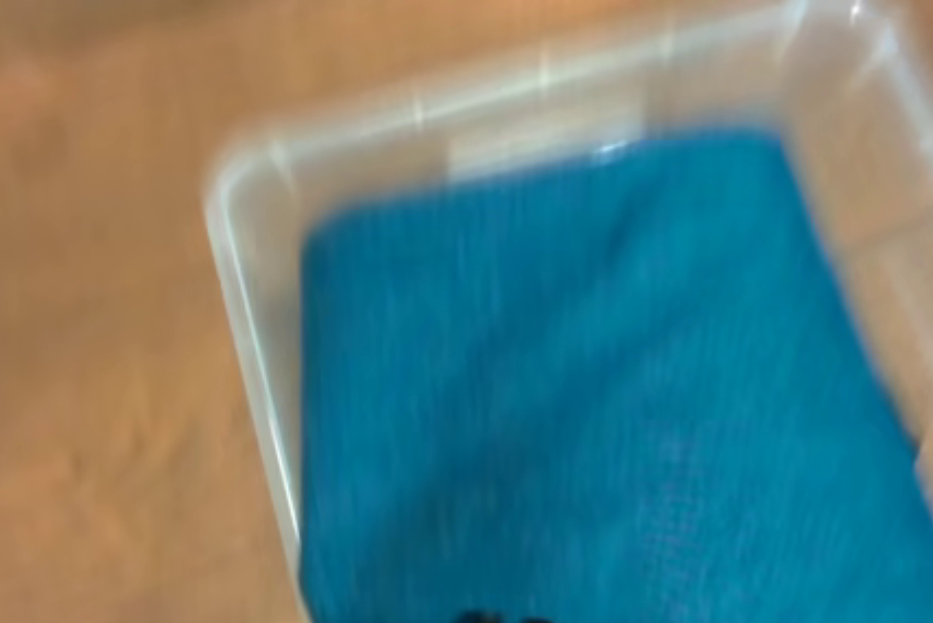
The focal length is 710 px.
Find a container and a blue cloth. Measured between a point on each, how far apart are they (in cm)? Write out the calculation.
Container: at (802, 66), depth: about 42.4 cm
Blue cloth: at (610, 449), depth: about 25.6 cm
Difference across the image: about 25.9 cm
Depth difference = 42.4 - 25.6 = 16.8 cm
Straight-line distance = sqrt(difference across the image^2 + depth difference^2) = sqrt(25.9^2 + 16.8^2) = 30.9 cm
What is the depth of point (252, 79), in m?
0.427
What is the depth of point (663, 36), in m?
0.421
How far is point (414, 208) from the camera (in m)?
0.289
